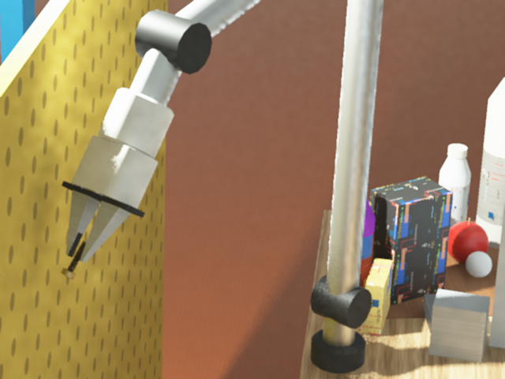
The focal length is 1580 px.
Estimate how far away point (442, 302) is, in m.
2.180
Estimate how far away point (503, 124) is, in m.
2.435
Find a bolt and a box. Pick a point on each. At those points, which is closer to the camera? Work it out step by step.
Bolt: pixel (74, 263), depth ≈ 168.5 cm
Box: pixel (379, 295), depth ≈ 221.7 cm
Compare the depths: 168.5 < 221.7
Answer: bolt
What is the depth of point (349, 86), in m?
2.000
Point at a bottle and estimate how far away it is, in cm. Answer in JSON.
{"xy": [457, 181], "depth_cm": 252.1}
